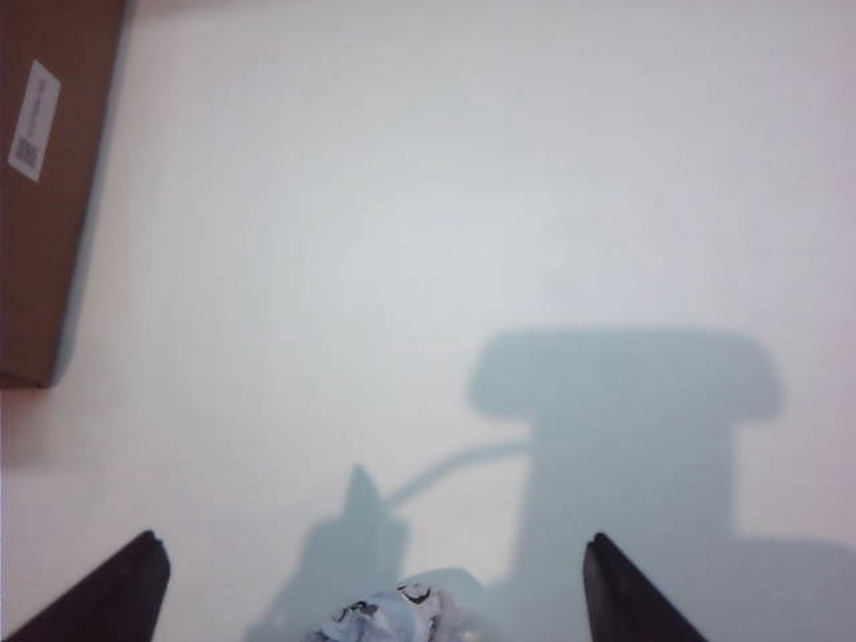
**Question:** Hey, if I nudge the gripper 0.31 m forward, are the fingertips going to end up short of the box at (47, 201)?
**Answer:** No.

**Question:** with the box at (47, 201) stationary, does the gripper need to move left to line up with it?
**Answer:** Yes.

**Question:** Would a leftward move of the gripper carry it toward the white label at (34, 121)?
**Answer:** Yes.

